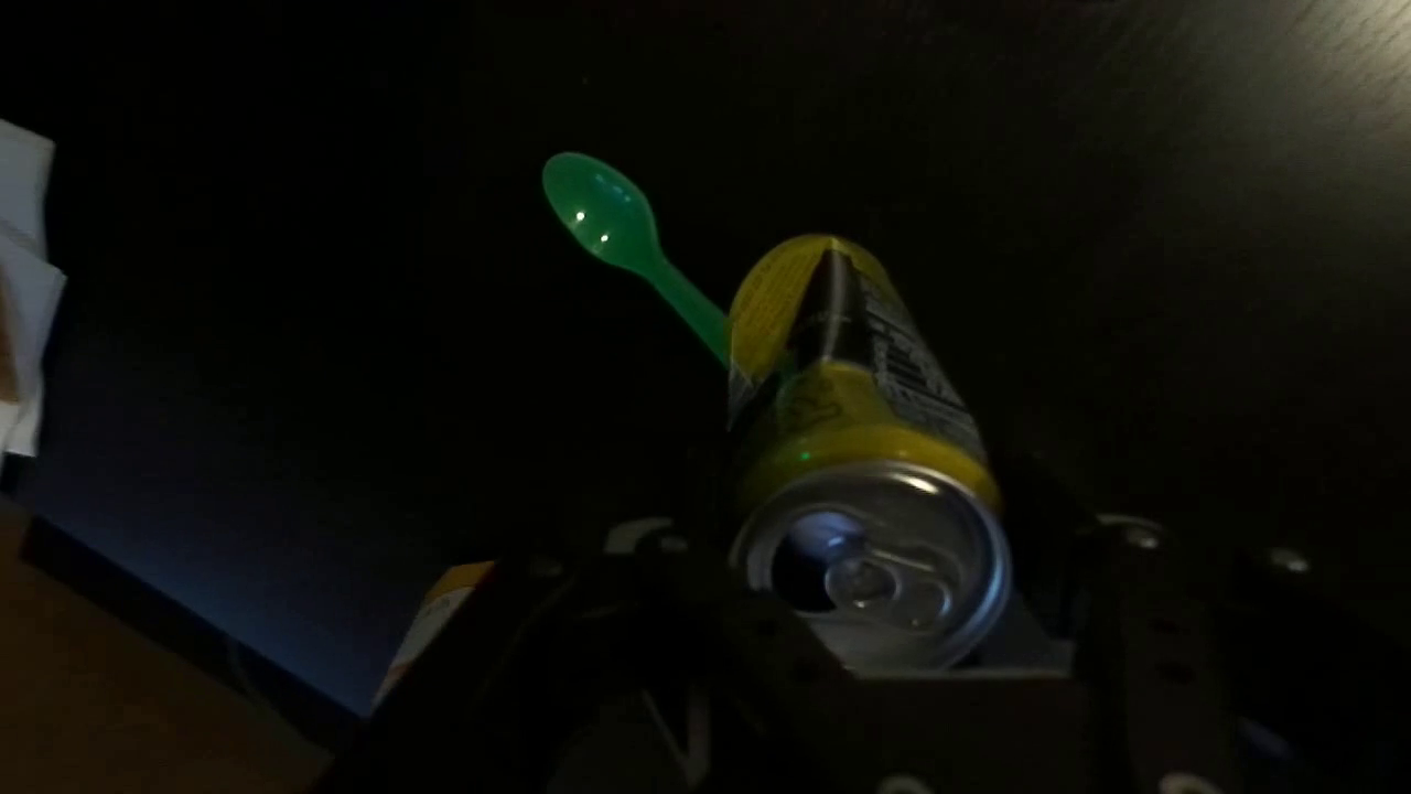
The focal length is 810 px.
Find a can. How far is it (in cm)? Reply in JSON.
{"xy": [869, 538], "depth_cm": 15.3}
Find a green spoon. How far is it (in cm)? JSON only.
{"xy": [600, 205], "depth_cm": 32.4}
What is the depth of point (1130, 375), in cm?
32.2
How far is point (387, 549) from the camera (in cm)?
41.1
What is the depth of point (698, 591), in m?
0.108
